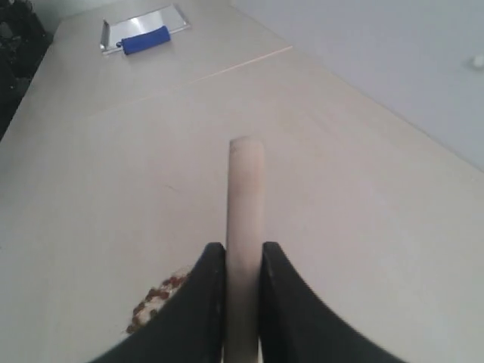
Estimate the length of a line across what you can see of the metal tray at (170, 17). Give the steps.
Actual span ≈ 30.2 cm
Opposite edges: (101, 37), (184, 17)
Apparent span = √((184 - 101)² + (37 - 17)²) = 85 px
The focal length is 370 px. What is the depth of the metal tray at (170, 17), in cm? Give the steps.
Distance = focal length × actual span / apparent span = 370 × 30.2 / 85 = 131.5 cm
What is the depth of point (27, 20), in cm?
152.0
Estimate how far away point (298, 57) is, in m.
0.83
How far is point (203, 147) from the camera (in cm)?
63.1
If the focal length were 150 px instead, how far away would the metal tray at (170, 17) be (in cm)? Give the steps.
Distance = focal length × actual span / apparent span = 150 × 30.2 / 85 = 53.3 cm
